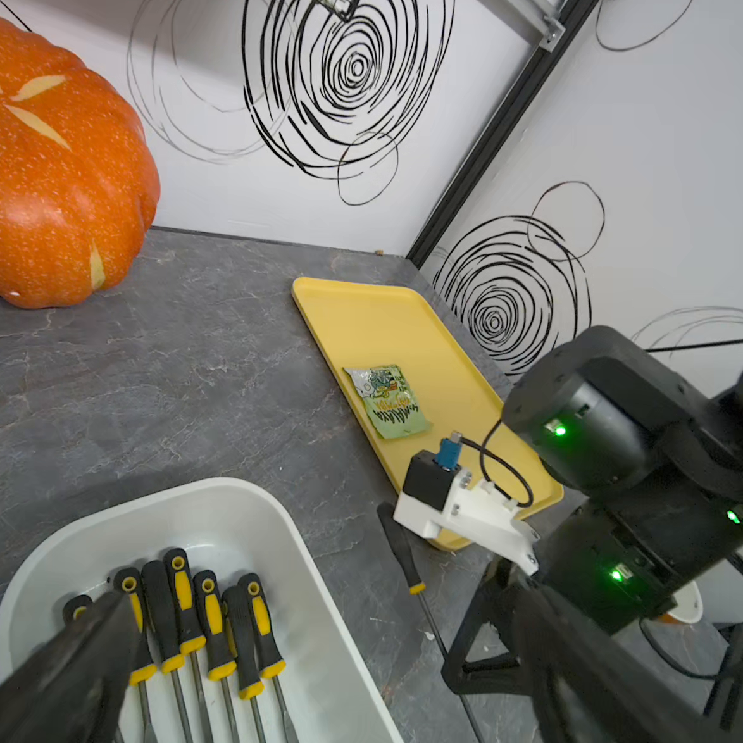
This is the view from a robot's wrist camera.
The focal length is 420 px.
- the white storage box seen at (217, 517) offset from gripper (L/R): 3.1 in to the left
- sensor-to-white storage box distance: 12.2 in
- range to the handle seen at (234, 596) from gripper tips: 8.8 in
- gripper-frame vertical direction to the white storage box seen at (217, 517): down
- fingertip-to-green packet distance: 16.6 in
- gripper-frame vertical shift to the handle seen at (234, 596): 6.8 in down
